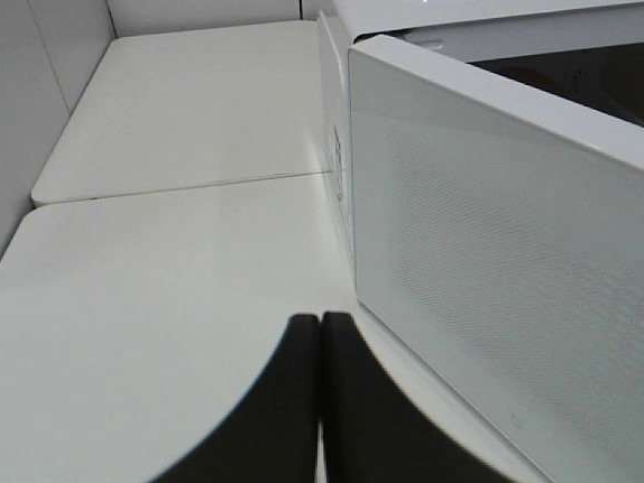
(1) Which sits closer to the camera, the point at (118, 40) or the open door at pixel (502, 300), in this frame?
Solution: The nearer one is the open door at pixel (502, 300).
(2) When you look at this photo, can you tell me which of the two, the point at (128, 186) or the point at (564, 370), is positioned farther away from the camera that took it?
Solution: The point at (128, 186) is more distant.
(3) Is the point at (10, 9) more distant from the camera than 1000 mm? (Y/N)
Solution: N.
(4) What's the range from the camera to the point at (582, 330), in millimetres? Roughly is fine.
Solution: It's about 290 mm away.
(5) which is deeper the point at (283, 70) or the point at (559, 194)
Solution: I think the point at (283, 70).
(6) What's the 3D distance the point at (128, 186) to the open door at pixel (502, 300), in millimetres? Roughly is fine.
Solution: ~512 mm
